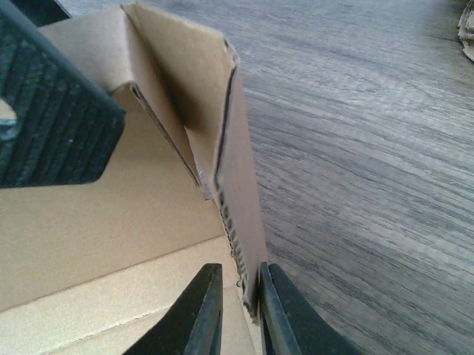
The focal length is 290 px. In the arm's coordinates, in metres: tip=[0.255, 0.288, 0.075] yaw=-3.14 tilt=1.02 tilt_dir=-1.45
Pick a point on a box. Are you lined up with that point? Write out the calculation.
Box: at (175, 74)
Spot straight below the gripper: (263, 310)
Error right in the image ~ -0.009 m
Error up in the image ~ 0.042 m
Image right, in the arm's axes = (cos(yaw), sin(yaw)) = (cos(-3.14), sin(-3.14)) = (-1.000, -0.002)
Image up, in the arm's axes = (-sin(yaw), cos(yaw)) = (0.002, -1.000)
Move = error right * image right + error up * image up = -0.009 * (-1.000, -0.002) + 0.042 * (0.002, -1.000) = (0.009, -0.042) m
Goal = tip + move = (0.255, 0.288) + (0.009, -0.042) = (0.264, 0.246) m
Distance to move = sqrt(0.009**2 + (-0.042)**2) = 0.043 m
Lined up (within 0.02 m)? 0.043 >= 0.02, so no
